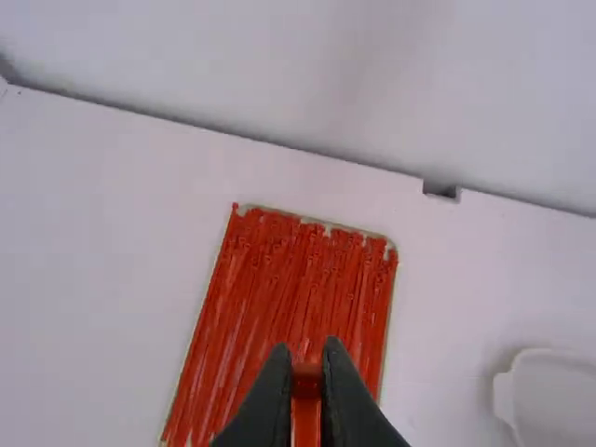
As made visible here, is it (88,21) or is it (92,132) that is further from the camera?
(92,132)

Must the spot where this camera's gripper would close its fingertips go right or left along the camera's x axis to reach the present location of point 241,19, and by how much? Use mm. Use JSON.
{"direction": "left", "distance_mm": 78}

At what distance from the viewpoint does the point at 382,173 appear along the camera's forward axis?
0.620 meters

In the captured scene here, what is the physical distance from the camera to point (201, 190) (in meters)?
0.573

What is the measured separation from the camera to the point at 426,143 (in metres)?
0.571

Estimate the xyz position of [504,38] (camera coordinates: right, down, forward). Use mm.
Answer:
(217, -206, 394)

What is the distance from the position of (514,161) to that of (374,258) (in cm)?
27.1

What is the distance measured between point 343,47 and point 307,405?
0.446 meters

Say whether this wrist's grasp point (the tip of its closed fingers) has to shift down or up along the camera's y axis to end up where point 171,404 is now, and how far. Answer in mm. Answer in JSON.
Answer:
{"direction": "down", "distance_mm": 191}

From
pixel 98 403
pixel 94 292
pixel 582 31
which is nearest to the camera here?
pixel 582 31

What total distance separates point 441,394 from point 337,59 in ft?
1.547

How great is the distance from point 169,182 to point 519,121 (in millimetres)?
519

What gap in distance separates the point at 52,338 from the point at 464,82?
627 millimetres

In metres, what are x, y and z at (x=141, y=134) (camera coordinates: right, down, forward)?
(-0.273, -0.153, 0.598)

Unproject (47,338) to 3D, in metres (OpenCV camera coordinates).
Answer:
(-0.340, 0.147, 0.475)

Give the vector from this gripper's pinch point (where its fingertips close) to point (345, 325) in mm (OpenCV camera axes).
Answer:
(56, 104, 418)

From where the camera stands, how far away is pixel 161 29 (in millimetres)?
468

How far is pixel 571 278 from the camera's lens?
1.914 ft

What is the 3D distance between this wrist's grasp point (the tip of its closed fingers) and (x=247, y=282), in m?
0.436

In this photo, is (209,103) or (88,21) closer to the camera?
(88,21)

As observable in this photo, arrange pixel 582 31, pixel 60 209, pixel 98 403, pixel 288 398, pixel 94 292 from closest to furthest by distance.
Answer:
pixel 288 398 → pixel 582 31 → pixel 98 403 → pixel 94 292 → pixel 60 209

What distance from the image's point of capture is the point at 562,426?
1.633 ft

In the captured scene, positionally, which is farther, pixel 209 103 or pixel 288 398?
pixel 209 103

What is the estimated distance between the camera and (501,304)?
555mm

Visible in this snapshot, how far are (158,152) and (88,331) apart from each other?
0.287m

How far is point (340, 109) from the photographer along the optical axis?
1.773ft

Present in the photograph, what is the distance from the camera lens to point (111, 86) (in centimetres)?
59.0
